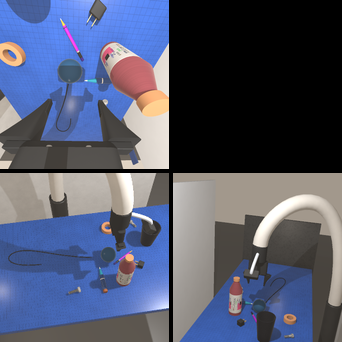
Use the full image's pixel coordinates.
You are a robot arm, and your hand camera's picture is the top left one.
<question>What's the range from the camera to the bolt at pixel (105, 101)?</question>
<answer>13.4 inches</answer>
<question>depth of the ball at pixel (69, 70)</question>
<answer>7.9 inches</answer>
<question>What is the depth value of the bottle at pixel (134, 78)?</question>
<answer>4.2 inches</answer>
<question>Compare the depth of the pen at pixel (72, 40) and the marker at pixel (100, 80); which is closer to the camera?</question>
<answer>the pen</answer>
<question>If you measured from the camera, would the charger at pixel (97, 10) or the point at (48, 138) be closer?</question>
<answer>the charger at pixel (97, 10)</answer>
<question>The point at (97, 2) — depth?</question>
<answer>6.2 inches</answer>
